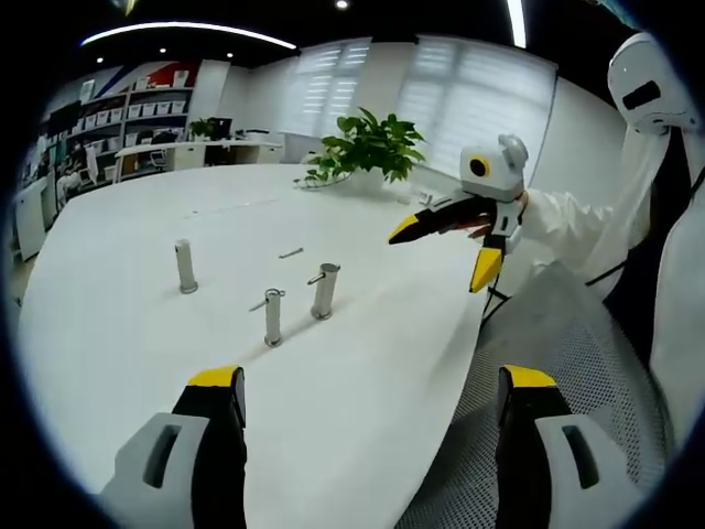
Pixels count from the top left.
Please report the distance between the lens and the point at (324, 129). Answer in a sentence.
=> The camera depth at the point at (324, 129) is 2841 mm.
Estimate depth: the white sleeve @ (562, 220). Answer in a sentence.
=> The distance from the camera to the white sleeve @ (562, 220) comes out to 234 mm.
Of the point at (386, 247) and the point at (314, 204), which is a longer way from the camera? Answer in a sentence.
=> Comparing the point at (386, 247) with the point at (314, 204), the object at greater depth is the point at (314, 204).
